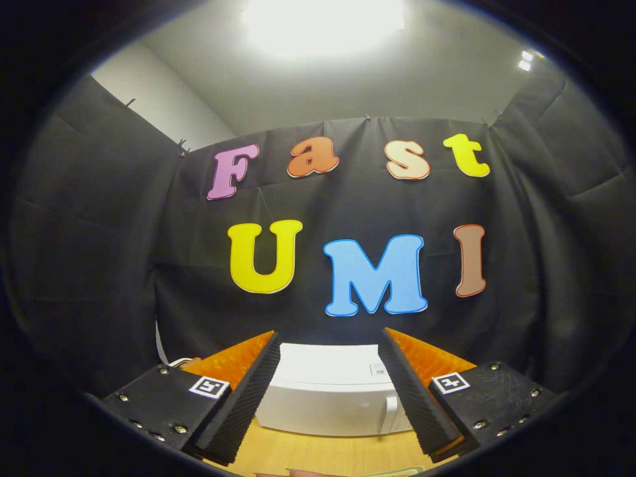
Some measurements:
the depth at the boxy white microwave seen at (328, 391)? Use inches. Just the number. 12.5
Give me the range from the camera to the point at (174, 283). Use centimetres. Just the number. 79.8
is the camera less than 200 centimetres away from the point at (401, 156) yes
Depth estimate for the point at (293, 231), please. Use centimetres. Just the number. 77.6
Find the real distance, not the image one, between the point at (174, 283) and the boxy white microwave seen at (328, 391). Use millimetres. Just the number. 827
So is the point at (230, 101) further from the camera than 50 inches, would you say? yes
